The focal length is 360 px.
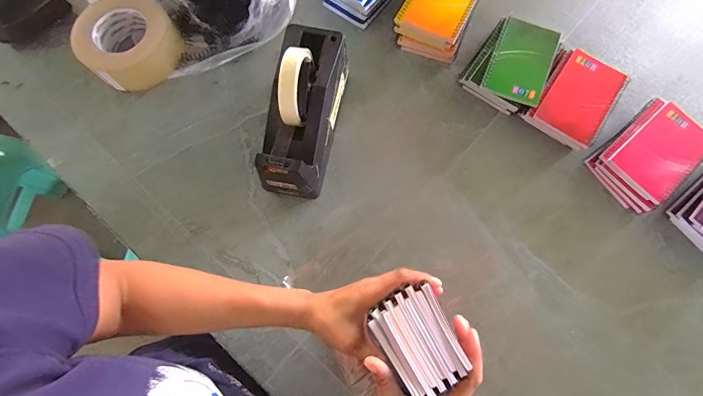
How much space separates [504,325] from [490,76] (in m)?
0.34

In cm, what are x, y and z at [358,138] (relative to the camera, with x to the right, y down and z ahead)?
(1.1, -8.4, 51.9)

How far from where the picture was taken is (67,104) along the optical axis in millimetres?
588

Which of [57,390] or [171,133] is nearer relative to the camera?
[57,390]

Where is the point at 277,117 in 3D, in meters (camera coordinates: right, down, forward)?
(-0.087, -0.096, 0.438)

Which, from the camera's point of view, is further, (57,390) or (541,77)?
(541,77)

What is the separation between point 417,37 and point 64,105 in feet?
1.81

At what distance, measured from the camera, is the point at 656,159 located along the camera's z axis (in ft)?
1.50

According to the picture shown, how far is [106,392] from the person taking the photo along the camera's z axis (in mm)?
228

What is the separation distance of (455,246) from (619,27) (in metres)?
0.46

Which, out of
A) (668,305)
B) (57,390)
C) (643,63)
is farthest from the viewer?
(643,63)

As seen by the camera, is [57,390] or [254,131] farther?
[254,131]

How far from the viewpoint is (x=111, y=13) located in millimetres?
563

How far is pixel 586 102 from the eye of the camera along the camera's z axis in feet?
1.58

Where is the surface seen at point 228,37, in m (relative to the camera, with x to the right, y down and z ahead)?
(-0.186, -0.245, 0.567)

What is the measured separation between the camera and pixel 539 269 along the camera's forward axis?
45.5 cm

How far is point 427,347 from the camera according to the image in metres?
0.32

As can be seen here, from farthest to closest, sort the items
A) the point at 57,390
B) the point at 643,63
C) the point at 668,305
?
the point at 643,63 → the point at 668,305 → the point at 57,390

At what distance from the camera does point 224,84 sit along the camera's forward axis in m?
0.56

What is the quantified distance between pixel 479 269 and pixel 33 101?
2.342ft

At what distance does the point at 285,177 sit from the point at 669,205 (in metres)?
0.51

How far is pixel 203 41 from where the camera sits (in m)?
0.58

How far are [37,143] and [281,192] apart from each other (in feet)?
1.28
